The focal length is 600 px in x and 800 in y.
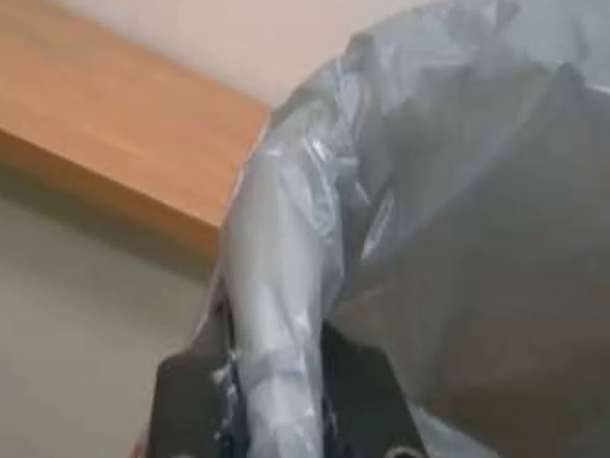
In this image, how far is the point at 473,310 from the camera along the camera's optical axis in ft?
0.64

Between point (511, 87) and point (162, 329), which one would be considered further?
point (162, 329)

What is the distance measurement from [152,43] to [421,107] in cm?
49.2

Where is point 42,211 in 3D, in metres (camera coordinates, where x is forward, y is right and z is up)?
(0.303, -0.139, 0.007)

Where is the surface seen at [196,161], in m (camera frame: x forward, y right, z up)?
(0.378, -0.069, 0.032)

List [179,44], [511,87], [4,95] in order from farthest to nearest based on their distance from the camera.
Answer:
[179,44] → [4,95] → [511,87]

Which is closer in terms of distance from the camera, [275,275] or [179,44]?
[275,275]

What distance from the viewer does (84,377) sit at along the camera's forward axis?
0.33m

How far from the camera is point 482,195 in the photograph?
17.2cm

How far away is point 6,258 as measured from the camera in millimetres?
306

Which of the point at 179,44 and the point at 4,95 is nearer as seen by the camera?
the point at 4,95

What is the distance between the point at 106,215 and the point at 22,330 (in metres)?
0.07

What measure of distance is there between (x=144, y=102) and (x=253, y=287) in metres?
0.33

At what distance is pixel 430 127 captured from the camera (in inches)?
6.39

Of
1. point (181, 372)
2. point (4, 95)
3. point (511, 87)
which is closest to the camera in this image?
point (181, 372)

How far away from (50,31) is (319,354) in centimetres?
43.3

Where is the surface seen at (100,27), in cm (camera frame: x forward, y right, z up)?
(57.0, -19.9, 14.7)

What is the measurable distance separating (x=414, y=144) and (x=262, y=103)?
469 mm

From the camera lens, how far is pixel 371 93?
15.7cm

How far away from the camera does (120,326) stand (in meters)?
0.33

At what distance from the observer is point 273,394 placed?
11.4cm

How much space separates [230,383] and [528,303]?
112 mm

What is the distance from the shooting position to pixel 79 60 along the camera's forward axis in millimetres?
443
